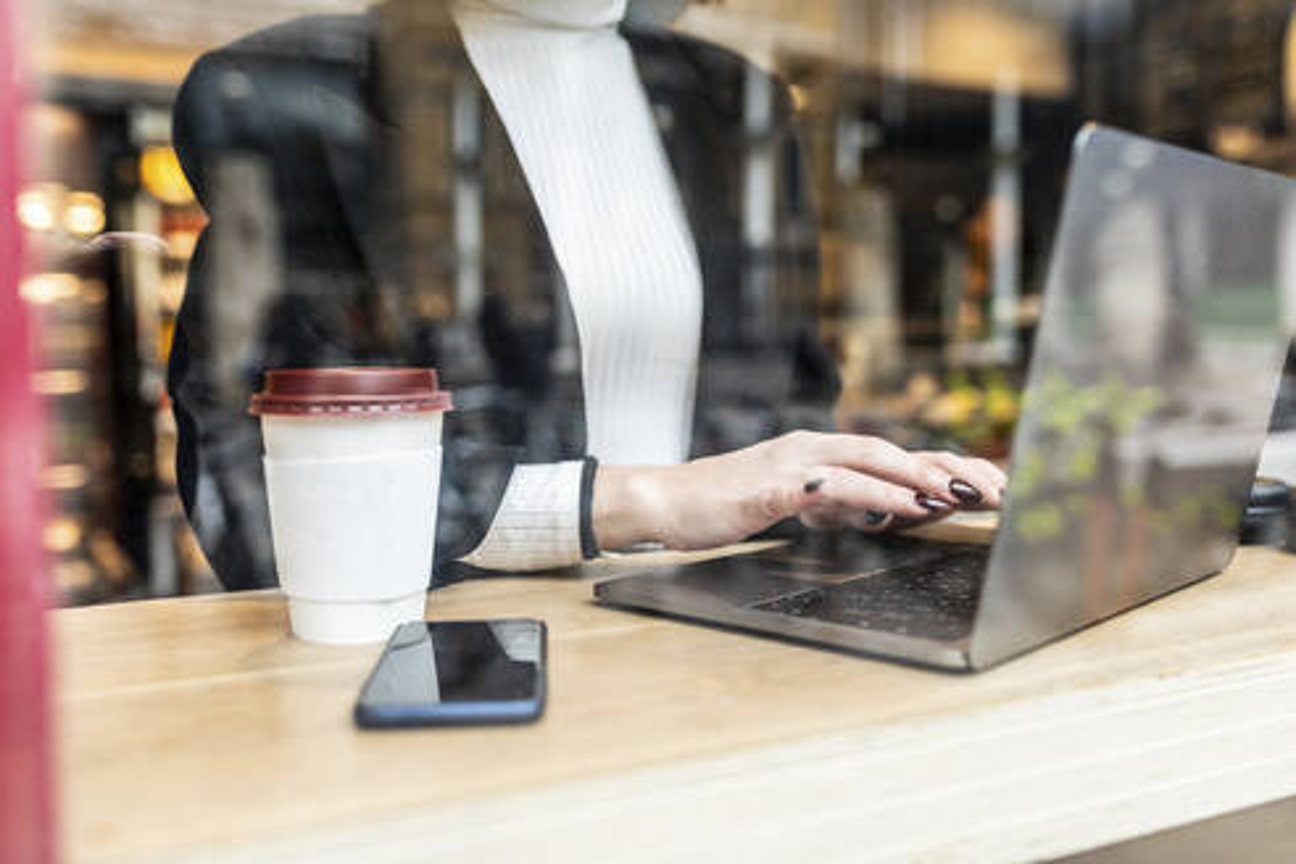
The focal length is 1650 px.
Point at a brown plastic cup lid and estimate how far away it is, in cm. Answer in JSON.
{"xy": [351, 391], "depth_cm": 74.4}
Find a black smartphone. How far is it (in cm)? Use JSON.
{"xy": [457, 675], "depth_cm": 69.1}
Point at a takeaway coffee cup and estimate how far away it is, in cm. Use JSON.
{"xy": [351, 496], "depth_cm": 75.1}
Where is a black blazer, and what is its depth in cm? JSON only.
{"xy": [391, 267], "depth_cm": 115.4}
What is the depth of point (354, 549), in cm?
76.3
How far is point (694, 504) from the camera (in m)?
0.919
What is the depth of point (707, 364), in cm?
132.5
